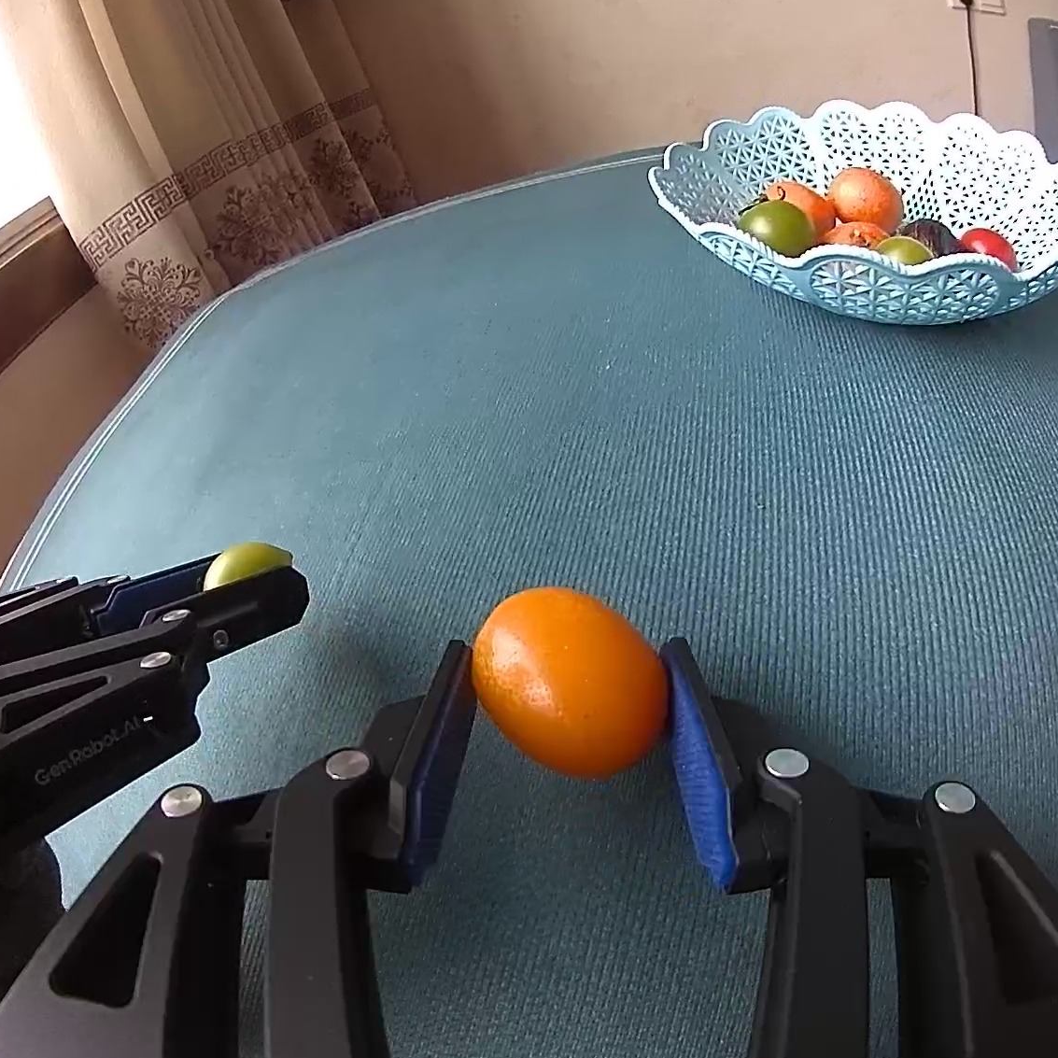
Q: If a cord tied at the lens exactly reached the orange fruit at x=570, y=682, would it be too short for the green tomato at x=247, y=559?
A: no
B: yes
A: B: yes
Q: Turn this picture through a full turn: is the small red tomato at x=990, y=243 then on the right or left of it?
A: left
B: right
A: B: right
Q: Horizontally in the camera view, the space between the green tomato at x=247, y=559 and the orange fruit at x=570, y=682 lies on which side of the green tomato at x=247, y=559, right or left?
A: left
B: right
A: B: right
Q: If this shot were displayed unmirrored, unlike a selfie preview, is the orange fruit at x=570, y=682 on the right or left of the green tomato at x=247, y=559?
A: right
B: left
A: A: right
